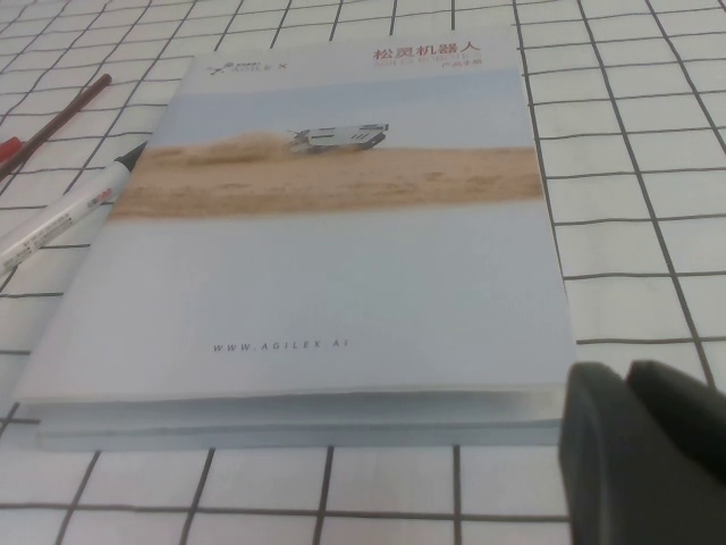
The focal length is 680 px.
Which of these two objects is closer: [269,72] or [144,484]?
[144,484]

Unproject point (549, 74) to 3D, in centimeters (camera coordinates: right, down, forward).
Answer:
(12.6, -13.2, 44.3)

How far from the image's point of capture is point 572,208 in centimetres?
34.3

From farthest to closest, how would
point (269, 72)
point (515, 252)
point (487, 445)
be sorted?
point (269, 72) → point (515, 252) → point (487, 445)

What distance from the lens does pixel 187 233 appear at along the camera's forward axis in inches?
13.14

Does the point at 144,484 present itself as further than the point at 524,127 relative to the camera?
No

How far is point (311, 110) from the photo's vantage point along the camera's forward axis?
1.318ft

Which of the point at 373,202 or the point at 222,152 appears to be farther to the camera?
the point at 222,152

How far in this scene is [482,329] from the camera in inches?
10.19

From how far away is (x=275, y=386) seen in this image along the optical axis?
255mm

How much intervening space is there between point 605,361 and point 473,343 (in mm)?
58

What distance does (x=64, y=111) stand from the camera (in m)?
0.507

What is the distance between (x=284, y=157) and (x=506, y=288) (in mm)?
155

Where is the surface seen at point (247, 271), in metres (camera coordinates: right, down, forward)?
(-0.047, -0.004, 0.306)

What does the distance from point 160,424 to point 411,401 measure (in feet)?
0.329

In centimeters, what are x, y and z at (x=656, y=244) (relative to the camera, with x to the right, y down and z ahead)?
(13.8, -1.6, 31.6)

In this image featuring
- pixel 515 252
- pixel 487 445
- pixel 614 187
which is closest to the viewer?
pixel 487 445

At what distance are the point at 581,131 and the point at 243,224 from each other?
0.200 meters

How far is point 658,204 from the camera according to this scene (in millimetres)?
336

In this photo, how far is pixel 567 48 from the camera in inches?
18.30

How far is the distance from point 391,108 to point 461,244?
12.6 centimetres

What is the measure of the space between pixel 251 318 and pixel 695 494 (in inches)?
8.83

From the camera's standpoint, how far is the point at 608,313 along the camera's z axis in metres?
0.290
